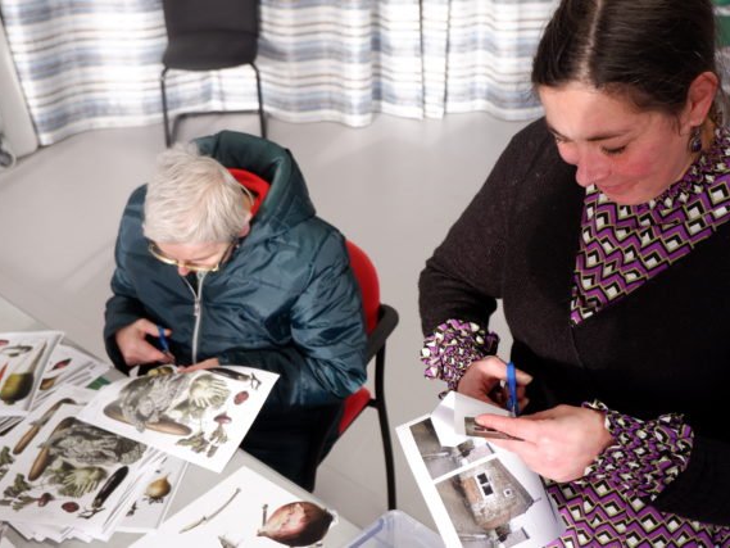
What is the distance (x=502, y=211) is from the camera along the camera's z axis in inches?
58.9

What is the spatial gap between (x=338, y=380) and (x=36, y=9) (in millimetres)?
3200

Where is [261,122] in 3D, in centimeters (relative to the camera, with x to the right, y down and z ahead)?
(-56, -82, 457)

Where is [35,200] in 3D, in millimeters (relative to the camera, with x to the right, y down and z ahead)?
(-1610, -357, 4163)

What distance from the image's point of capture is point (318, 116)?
479 centimetres

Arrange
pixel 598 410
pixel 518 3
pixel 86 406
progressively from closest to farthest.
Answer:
pixel 598 410, pixel 86 406, pixel 518 3

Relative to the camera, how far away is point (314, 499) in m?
1.54

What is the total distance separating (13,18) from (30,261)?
133 cm

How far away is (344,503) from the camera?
2.63 metres

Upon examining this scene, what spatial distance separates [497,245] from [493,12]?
327cm

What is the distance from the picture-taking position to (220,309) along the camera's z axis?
80.1 inches

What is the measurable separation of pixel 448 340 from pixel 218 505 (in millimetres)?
512

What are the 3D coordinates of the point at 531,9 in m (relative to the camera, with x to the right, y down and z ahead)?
(0.87, -1.38, 4.41)

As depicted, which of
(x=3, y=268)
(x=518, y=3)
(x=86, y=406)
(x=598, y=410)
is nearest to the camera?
(x=598, y=410)

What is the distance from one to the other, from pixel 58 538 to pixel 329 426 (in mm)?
727

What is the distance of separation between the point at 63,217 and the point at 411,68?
77.1 inches

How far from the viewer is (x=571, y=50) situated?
3.71 ft

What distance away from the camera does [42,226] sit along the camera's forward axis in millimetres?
3967

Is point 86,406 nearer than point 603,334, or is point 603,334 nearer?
point 603,334

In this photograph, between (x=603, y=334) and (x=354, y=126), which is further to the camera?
(x=354, y=126)

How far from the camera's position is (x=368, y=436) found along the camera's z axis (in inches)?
113

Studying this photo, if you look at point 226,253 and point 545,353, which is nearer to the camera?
point 545,353

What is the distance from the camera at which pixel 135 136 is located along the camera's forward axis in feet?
15.4
